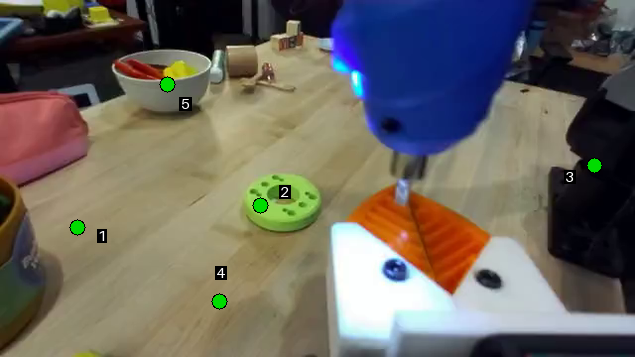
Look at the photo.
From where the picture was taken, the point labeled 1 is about 15.2 inches away.
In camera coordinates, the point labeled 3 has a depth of 15.5 inches.
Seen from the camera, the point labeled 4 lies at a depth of 12.8 inches.
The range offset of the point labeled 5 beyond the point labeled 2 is 5.5 inches.
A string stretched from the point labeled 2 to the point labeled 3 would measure 14.5 inches.
